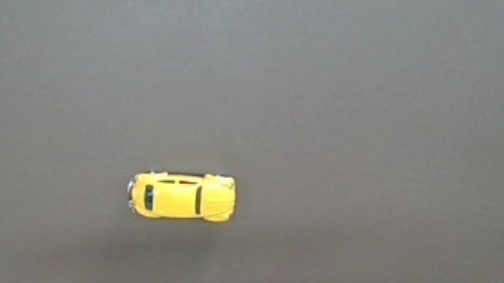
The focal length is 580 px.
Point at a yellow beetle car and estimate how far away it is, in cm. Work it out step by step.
Pixel: (160, 194)
Edges: (127, 194), (234, 198)
Span in pixels = sqrt((234 - 127)**2 + (198 - 194)**2) = 107 px
Real span ~ 10.9 cm
Depth = focal length * real span / span in pixels = 580 * 10.9 / 107 = 59.1 cm
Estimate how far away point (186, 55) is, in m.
0.578
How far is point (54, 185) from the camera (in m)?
0.606
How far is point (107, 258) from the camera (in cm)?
62.1
